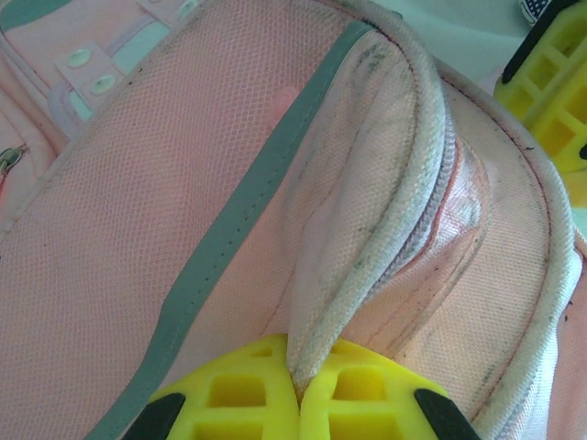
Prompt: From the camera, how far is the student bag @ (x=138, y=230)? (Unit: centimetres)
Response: Roughly 11.7 cm from the viewpoint.

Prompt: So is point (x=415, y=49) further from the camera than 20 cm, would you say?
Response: no

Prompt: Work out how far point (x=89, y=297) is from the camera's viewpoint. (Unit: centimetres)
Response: Maybe 11.9 cm.

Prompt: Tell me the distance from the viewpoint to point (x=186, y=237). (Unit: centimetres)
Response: Its depth is about 11.7 cm.

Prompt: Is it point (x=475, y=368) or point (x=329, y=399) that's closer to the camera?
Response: Point (x=329, y=399) is nearer the lens.

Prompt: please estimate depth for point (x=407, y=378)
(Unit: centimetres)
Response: The depth is 6.8 cm.

